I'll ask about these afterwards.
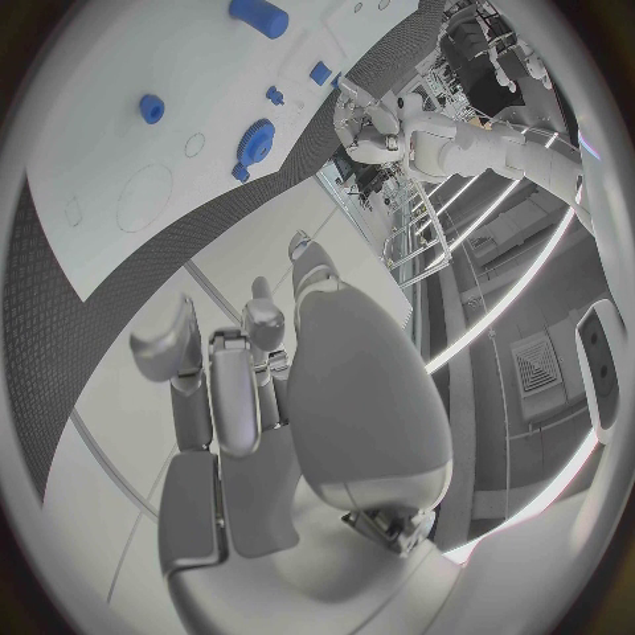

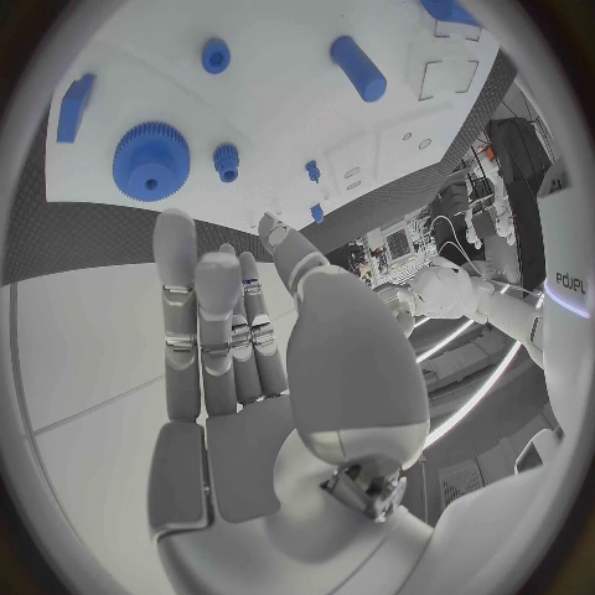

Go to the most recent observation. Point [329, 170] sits 204 millimeters from the camera.
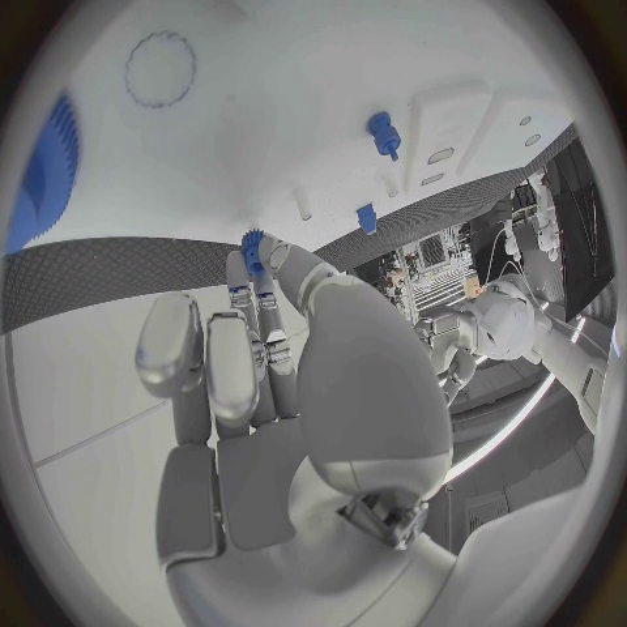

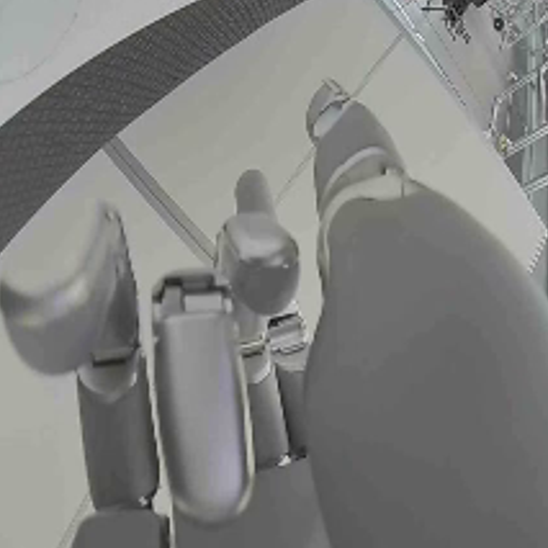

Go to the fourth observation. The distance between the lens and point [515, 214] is 1236 millimeters.
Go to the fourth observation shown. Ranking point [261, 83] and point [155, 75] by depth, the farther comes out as point [261, 83].
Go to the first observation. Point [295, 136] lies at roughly 301 millimeters from the camera.
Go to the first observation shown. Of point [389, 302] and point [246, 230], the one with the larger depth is point [389, 302].
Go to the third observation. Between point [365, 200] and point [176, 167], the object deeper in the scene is point [365, 200].
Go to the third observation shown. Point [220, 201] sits 104 millimeters from the camera.
